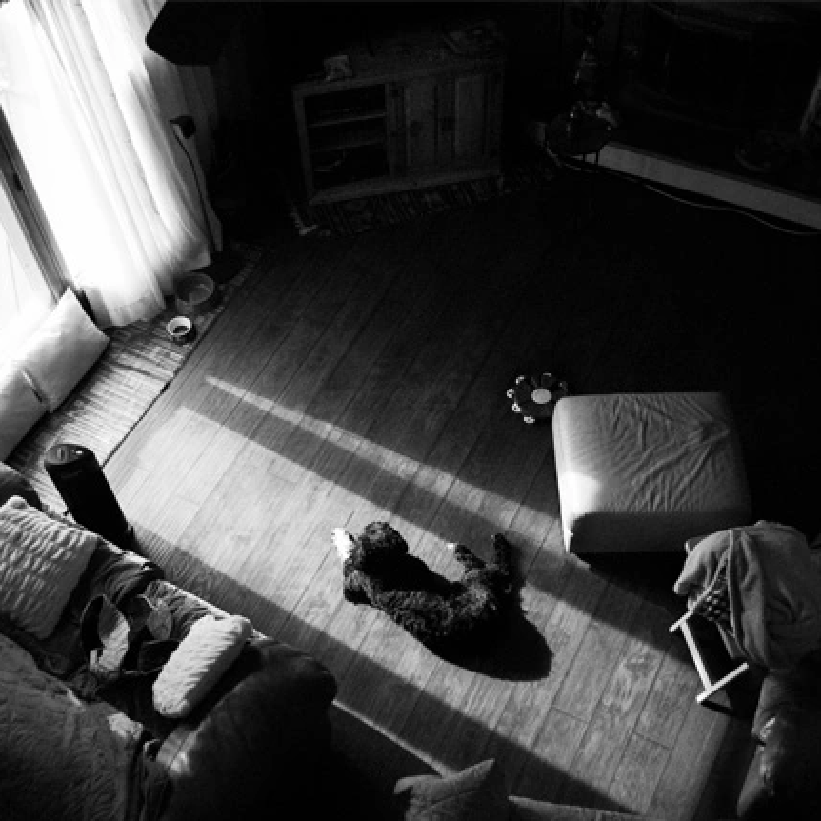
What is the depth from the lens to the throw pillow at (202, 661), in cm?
273.4
